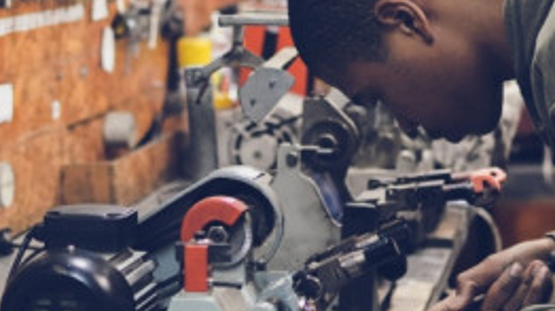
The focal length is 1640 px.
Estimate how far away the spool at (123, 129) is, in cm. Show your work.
Edges: (120, 110), (120, 151)
True size ≈ 10.2 cm
Apparent size = 151 - 110 = 41 px
Depth = focal length · true size / apparent size = 1640 · 10.2 / 41 = 408.0 cm
